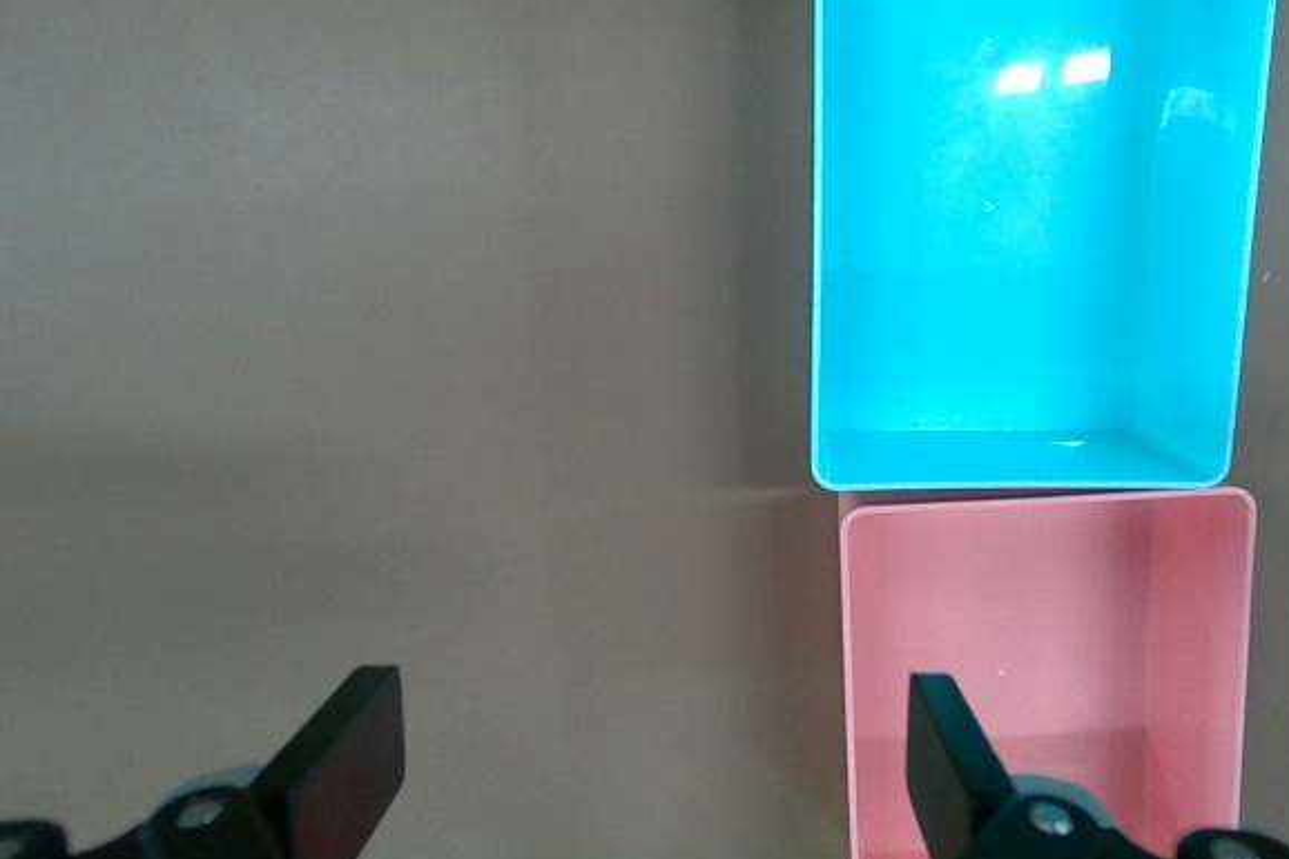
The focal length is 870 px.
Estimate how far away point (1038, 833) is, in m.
0.101
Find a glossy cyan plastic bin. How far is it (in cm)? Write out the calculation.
Pixel: (1042, 61)
Edges: (818, 188), (1255, 190)
Apparent span = sqrt((1255 - 818)**2 + (190 - 188)**2) = 437 px
Physical span ~ 25.0 cm
Distance = focal length * physical span / apparent span = 870 * 25.0 / 437 = 49.8 cm
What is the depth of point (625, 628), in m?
0.624
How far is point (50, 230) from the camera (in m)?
0.580
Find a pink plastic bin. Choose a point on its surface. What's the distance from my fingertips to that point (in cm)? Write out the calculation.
Where the fingertips would meet: at (662, 692), depth ~ 16.4 cm
Pink plastic bin: at (1087, 614), depth ~ 61.2 cm
Forward = object depth - fingertip depth = 61.2 - 16.4 = 44.8 cm
Right of the fingertips ~ 27.3 cm
Down from the fingertips ~ 10.9 cm
Distance = sqrt(forward**2 + right**2 + down**2) = sqrt(44.8**2 + 27.3**2 + 10.9**2) = 53.6 cm
